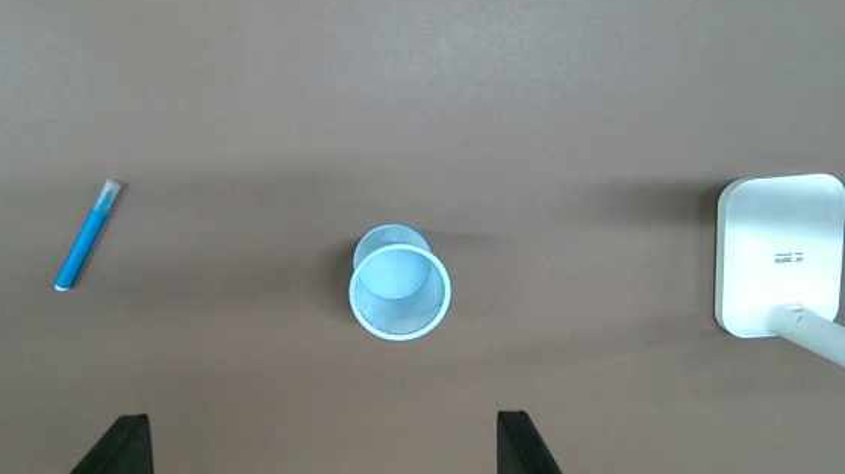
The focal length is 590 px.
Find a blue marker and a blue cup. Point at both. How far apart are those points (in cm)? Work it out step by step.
Blue marker: at (85, 238), depth ≈ 60.1 cm
Blue cup: at (399, 282), depth ≈ 61.1 cm
Difference in the image plane ≈ 32.6 cm
Depth difference = 61.1 - 60.1 = 1.0 cm
Total distance = √(difference in the image plane² + depth difference²) = √(32.6² + 1.0²) = 32.6 cm
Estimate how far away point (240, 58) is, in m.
0.578
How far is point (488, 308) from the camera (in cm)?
62.2
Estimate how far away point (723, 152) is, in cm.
58.6
